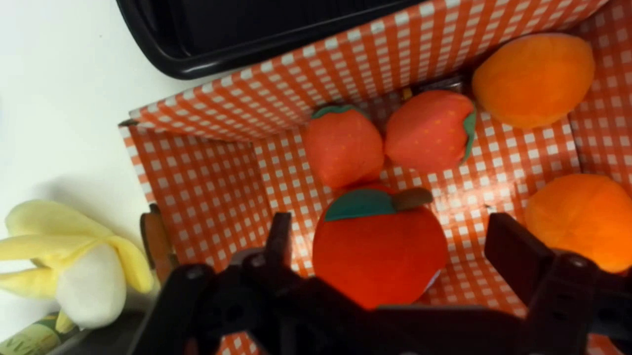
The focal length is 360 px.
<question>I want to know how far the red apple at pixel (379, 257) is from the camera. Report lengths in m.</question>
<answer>Approximately 0.190 m.</answer>
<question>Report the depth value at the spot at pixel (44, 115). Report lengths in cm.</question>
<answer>Depth: 31.0 cm.</answer>
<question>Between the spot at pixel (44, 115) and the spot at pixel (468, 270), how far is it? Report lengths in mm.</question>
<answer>I get 361 mm.</answer>
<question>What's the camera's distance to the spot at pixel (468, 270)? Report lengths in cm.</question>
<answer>Roughly 24.6 cm from the viewpoint.</answer>
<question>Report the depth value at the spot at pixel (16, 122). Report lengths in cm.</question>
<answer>The depth is 31.8 cm.</answer>
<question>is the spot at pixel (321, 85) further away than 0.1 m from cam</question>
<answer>yes</answer>
